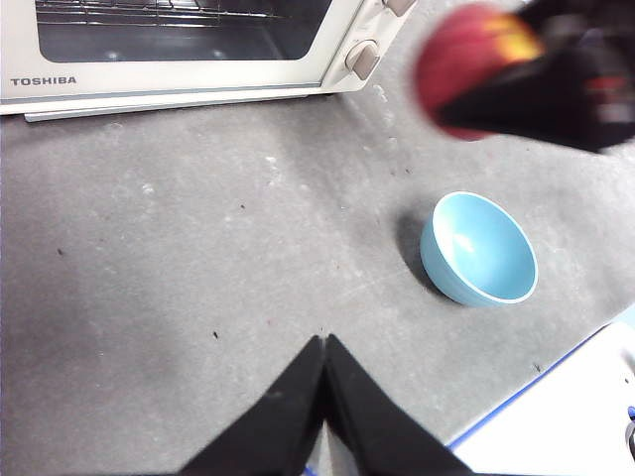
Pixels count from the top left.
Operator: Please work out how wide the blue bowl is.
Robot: Roughly 116 mm.
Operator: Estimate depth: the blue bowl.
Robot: Somewhere near 491 mm.
